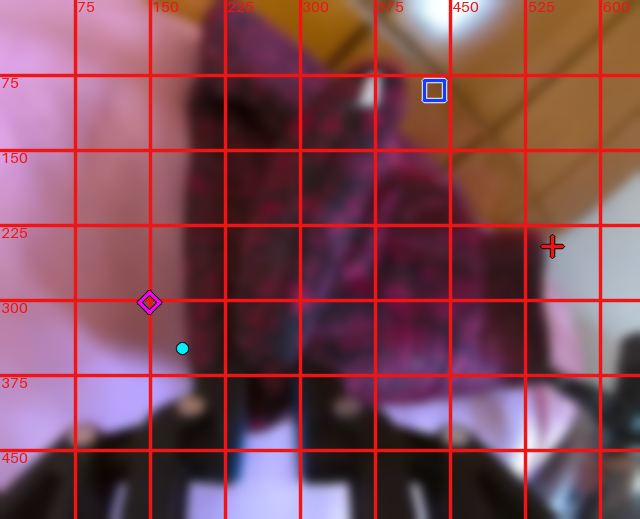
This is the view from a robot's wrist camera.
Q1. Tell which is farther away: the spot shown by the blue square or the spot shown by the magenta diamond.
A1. The spot shown by the blue square.

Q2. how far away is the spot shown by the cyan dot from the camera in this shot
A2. 138 mm.

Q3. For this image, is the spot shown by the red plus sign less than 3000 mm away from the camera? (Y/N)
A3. Y.

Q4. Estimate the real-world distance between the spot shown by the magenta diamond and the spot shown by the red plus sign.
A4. 1537 mm.

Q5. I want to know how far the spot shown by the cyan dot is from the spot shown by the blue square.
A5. 657 mm.

